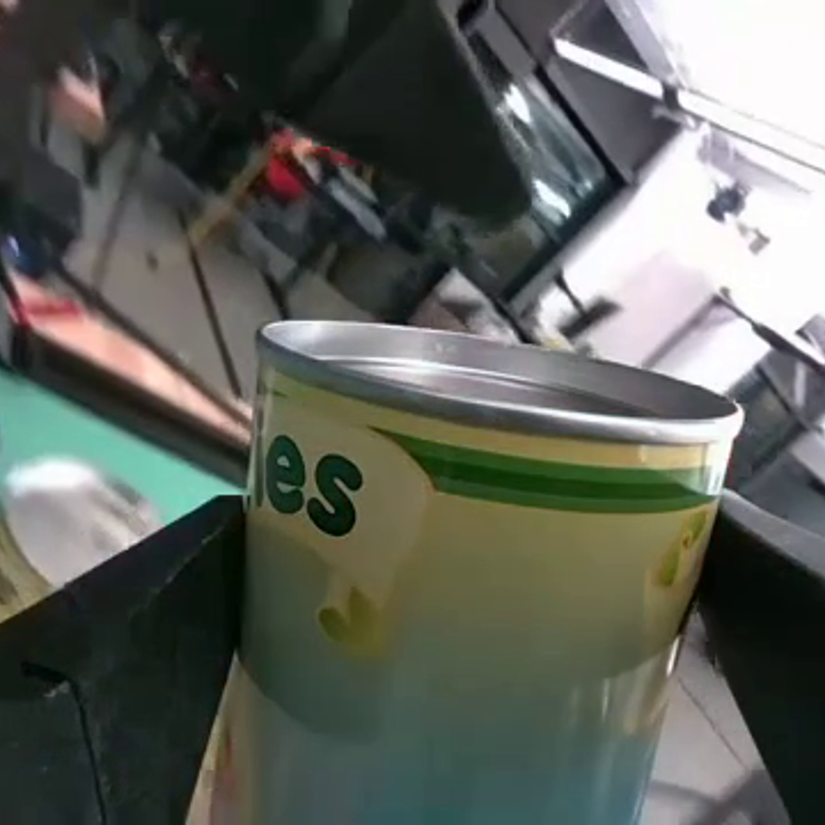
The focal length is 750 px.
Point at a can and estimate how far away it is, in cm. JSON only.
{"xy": [484, 477], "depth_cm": 7.7}
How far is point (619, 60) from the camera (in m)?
4.53
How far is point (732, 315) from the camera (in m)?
4.20
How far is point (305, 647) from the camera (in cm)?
8.7
